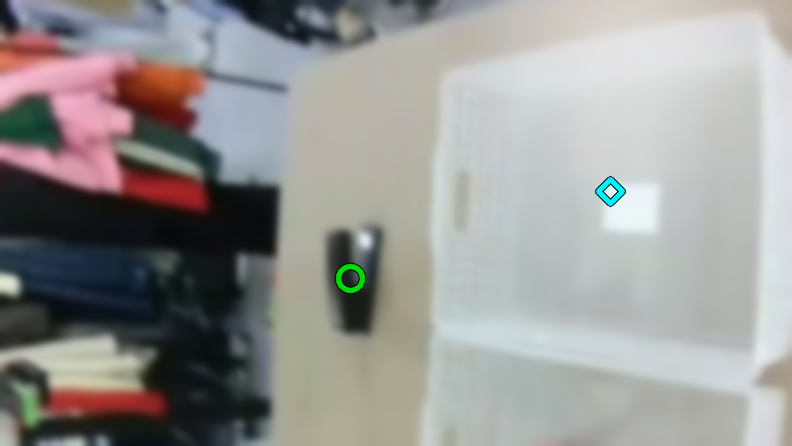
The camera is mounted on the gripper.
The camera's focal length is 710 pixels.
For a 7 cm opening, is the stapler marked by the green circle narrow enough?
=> yes
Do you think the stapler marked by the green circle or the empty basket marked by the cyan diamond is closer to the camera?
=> the empty basket
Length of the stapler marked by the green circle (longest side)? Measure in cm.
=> 12.0 cm
